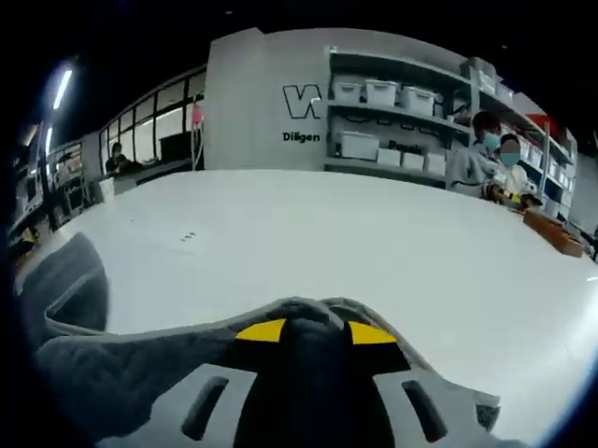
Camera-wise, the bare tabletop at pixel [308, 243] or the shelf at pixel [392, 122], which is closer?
The bare tabletop sits closer.
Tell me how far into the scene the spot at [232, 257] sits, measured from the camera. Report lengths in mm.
Close to 202 millimetres.
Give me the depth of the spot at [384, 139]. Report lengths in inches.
The camera is 81 inches from the spot at [384, 139].
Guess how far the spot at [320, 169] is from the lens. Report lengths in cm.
It's about 235 centimetres away.
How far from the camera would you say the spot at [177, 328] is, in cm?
Somewhere near 11 centimetres.
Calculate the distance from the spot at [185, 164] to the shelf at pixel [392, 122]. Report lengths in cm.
273 centimetres
